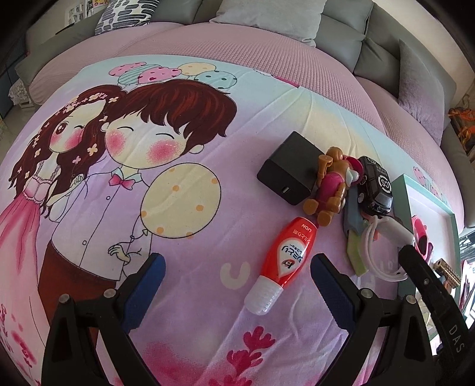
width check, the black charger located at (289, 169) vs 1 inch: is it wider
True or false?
True
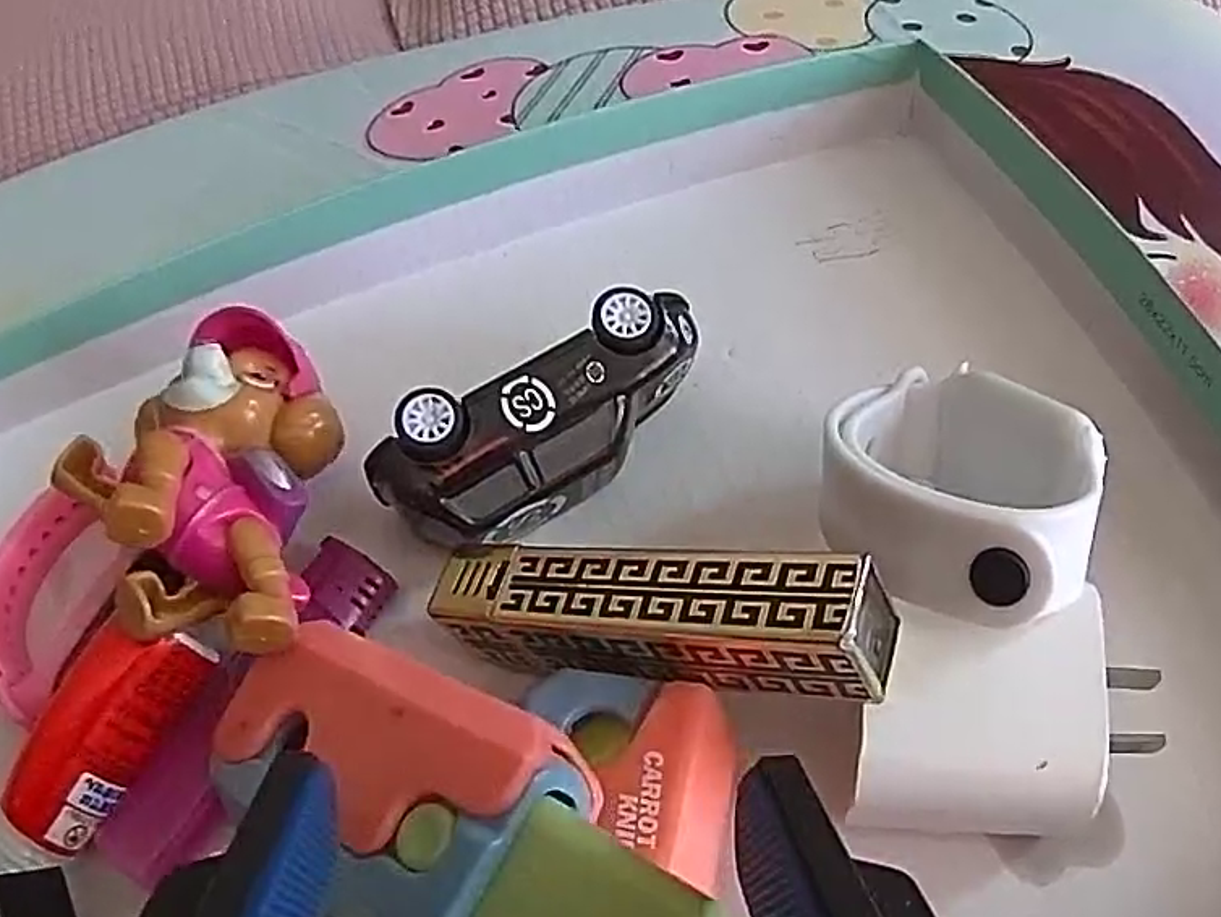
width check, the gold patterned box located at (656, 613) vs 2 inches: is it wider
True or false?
False
